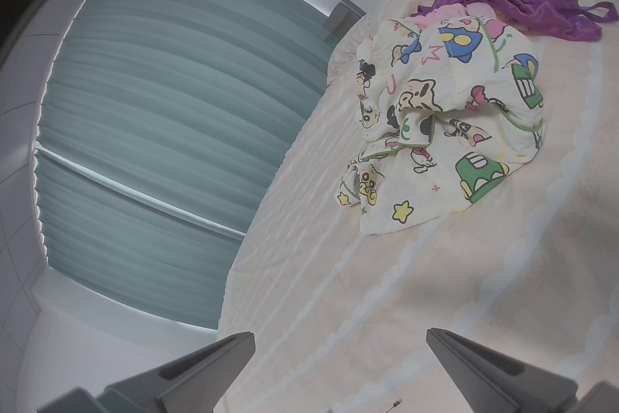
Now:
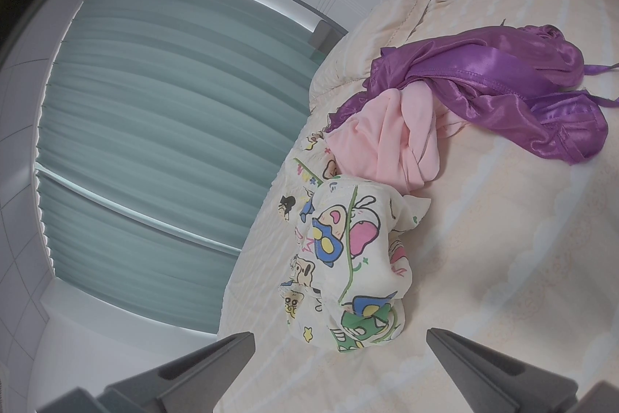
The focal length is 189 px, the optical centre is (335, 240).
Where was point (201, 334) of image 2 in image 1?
[199, 329]
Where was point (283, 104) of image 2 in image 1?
[297, 82]
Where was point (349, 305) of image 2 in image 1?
[512, 63]
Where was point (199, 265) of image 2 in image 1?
[200, 252]
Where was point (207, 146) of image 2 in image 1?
[216, 121]
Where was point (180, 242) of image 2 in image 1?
[181, 225]
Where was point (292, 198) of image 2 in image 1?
[373, 67]
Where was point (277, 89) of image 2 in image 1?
[291, 68]
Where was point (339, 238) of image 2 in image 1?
[475, 31]
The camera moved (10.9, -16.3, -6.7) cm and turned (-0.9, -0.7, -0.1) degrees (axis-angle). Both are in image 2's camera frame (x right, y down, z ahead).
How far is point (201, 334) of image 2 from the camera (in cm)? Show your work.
Same point in image 1: (199, 329)
Lens distortion: too large to triangulate
Depth: about 205.2 cm
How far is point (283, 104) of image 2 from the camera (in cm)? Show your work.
Same point in image 1: (297, 82)
Lens distortion: too large to triangulate
Depth: about 111.3 cm
